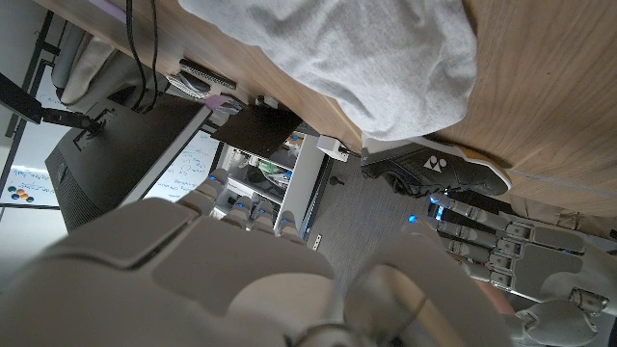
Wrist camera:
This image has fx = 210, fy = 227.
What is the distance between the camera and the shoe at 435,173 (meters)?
0.394
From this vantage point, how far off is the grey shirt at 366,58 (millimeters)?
160
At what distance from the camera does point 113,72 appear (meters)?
1.036
